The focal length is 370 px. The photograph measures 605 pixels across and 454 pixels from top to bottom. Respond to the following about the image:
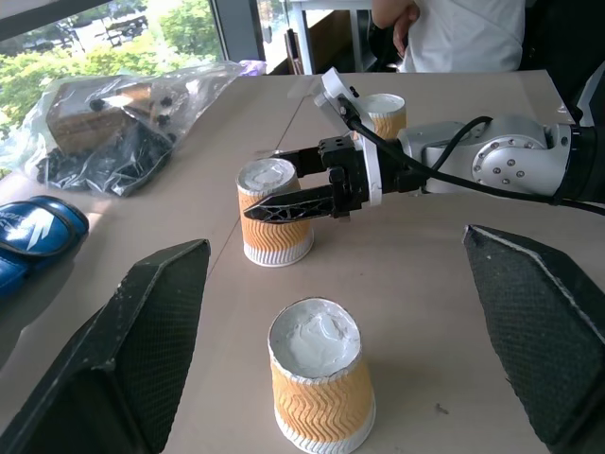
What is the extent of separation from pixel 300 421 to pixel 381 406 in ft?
0.219

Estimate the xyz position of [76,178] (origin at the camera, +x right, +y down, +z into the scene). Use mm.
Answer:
(-300, -68, 487)

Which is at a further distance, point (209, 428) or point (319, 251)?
point (319, 251)

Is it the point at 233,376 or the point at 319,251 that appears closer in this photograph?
the point at 233,376

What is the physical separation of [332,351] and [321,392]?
2.2 cm

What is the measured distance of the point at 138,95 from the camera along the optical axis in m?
0.555

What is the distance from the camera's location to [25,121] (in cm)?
51.9

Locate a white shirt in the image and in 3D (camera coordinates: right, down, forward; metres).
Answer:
(454, 33), at (0.388, -0.506, 0.952)

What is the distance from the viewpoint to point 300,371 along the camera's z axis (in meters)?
0.193

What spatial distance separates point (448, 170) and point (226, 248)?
22.4 centimetres

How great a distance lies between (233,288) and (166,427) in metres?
0.277

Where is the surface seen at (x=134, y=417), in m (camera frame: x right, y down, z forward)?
(-0.028, 0.031, 0.062)

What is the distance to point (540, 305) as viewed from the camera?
6.9 cm

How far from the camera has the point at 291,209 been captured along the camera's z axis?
12.03 inches

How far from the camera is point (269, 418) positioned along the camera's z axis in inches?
9.97

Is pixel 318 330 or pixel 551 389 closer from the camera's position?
pixel 551 389

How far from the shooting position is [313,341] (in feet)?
0.672

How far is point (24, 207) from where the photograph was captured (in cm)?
38.8
